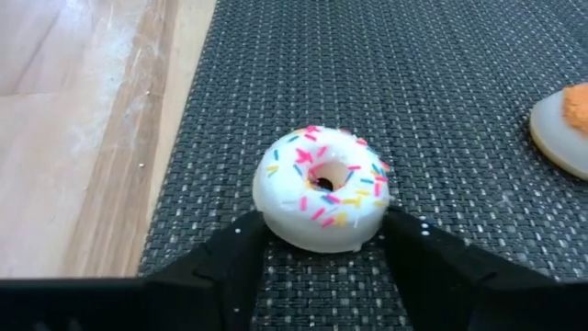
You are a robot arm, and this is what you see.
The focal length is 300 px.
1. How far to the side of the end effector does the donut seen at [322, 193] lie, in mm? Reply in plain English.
About 2 mm to the left, I think.
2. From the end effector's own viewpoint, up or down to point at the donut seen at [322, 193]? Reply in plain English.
Move up in the image.
